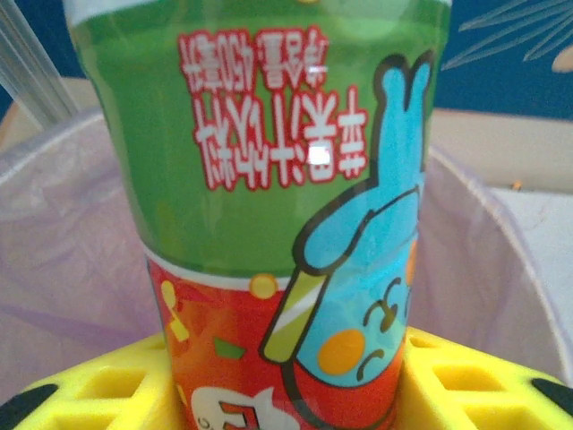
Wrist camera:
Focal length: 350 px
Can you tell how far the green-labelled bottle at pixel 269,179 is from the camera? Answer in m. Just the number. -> 0.048
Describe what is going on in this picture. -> A yellow gripper holds an upside-down drink container with a green and red label, Chinese writing and a blue cartoon character. Behind it is a bin lined with a pale, see-through plastic bag. Part of a dark blue surface shows at the top of the view.
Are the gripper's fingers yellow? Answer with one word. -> Yes
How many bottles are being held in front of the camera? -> There is one bottle being held.
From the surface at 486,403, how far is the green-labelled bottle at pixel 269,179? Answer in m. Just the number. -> 0.051
